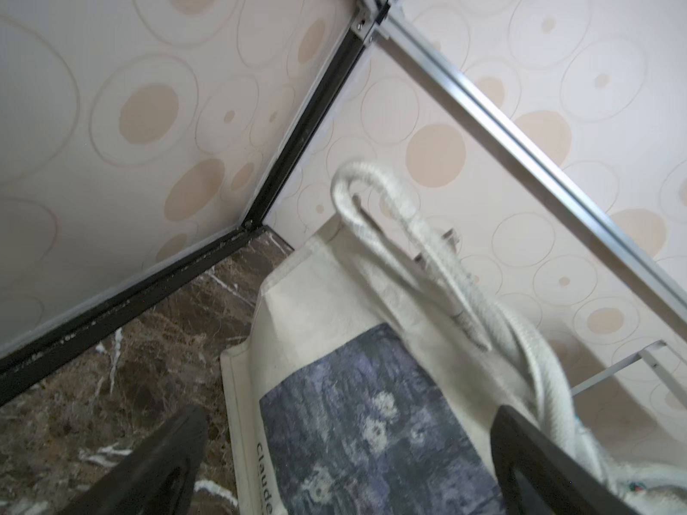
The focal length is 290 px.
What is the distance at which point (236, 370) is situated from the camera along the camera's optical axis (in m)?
0.369

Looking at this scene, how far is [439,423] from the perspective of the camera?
0.243 m

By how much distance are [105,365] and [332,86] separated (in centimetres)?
48.7

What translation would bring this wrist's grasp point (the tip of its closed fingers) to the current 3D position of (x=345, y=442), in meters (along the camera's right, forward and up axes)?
(0.001, 0.150, -0.096)

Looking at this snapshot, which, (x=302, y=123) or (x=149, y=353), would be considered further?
(x=302, y=123)

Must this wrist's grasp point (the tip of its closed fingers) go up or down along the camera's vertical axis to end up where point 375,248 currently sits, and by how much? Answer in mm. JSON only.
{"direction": "up", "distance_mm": 57}

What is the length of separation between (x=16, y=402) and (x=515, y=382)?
398 mm

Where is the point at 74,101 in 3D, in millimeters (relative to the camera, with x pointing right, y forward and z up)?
(-181, 197, 98)

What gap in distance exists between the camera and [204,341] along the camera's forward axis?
37.8 centimetres

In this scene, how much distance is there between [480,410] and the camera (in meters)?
0.238

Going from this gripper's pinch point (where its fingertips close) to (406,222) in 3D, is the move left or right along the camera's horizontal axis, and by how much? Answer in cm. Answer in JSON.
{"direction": "right", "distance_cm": 3.5}

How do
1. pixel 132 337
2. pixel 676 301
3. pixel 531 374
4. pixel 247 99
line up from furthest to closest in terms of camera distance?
pixel 676 301 > pixel 247 99 > pixel 132 337 > pixel 531 374

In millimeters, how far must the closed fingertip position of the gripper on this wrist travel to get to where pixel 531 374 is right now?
133

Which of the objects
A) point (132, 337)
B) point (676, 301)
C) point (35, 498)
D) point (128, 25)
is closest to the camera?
point (128, 25)

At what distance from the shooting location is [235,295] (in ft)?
1.497

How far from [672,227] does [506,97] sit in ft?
1.109

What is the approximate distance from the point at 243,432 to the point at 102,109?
0.318 meters

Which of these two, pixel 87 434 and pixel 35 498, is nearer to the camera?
pixel 35 498

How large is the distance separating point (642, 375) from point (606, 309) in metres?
0.165

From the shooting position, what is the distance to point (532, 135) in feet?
1.555

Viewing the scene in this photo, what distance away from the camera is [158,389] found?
1.029ft

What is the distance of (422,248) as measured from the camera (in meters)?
0.168

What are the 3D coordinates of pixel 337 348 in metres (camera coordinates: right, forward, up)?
(-0.005, 0.270, -0.080)

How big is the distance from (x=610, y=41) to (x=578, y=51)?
3.9 centimetres

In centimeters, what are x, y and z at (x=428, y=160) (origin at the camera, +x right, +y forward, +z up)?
(15.8, 53.4, 16.7)

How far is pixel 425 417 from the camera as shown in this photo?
24.4cm

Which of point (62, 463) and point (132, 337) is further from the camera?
point (132, 337)
